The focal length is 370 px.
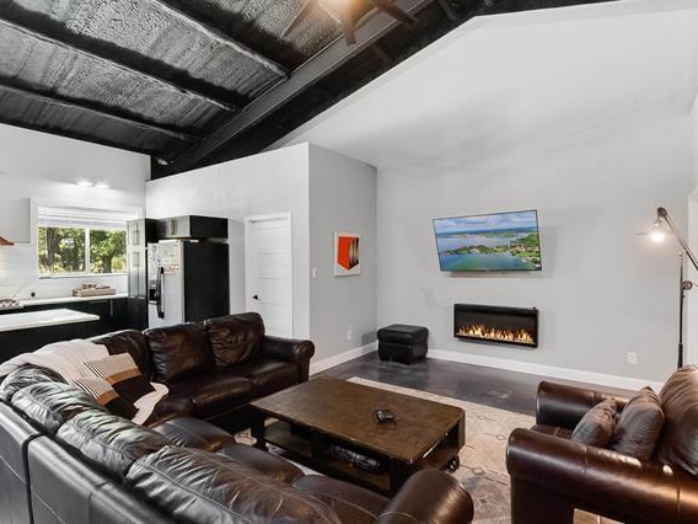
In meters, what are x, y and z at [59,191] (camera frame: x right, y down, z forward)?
(-4.71, -1.15, 6.02)

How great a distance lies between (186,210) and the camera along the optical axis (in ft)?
21.5

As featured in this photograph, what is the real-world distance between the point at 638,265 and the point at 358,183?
3.74 meters

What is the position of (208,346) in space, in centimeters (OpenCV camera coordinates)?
(-137, 82, 360)

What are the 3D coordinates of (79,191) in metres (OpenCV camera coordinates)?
(-4.56, -1.20, 6.24)

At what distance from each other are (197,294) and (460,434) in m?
4.35

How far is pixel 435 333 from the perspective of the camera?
18.5ft

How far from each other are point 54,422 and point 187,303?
4199 millimetres

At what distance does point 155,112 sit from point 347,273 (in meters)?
3.88

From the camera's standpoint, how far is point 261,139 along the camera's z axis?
20.1ft

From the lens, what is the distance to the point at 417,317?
5.82m

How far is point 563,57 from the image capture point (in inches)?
137

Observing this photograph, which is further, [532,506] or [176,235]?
[176,235]

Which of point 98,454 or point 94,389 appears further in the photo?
point 94,389

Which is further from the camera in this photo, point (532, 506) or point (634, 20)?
point (634, 20)

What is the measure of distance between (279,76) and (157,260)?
3.34 metres

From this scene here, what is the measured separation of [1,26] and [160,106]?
6.26 ft

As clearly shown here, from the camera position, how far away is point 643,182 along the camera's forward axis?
4.16 m

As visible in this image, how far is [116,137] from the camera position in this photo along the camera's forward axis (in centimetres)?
644

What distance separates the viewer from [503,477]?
2.51 m

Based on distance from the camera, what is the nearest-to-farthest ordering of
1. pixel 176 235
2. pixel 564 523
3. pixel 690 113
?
pixel 564 523 → pixel 690 113 → pixel 176 235

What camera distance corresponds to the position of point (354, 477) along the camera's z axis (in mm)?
2292

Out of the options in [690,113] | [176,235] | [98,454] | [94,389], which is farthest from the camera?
[176,235]
